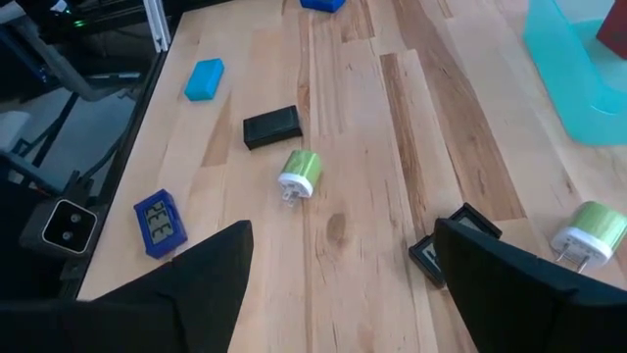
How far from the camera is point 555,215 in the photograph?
9.74 inches

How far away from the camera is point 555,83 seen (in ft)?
0.960

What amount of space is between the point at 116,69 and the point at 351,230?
4.178 ft

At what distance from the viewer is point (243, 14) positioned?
0.510m

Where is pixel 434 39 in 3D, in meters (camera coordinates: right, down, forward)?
(0.140, -0.167, 0.386)

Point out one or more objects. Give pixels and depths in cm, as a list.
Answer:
- green-and-white plug (298,176): 28.3 cm
- black block (271,126): 34.3 cm

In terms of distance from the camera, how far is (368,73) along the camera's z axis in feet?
1.238

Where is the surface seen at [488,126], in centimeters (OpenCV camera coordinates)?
(16.3, -4.8, 30.4)

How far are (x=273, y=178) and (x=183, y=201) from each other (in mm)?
99

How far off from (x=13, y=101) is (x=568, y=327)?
3.175 meters

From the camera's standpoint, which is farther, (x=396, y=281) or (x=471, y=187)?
(x=471, y=187)

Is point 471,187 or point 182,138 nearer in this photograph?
point 471,187

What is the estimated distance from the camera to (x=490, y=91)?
0.326 metres

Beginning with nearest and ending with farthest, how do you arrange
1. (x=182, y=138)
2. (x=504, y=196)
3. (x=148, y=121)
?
(x=504, y=196)
(x=182, y=138)
(x=148, y=121)

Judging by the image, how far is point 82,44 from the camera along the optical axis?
3.588 ft

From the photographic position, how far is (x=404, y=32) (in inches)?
15.91

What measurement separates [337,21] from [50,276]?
46.1 cm

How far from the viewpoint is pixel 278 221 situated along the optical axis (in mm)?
296
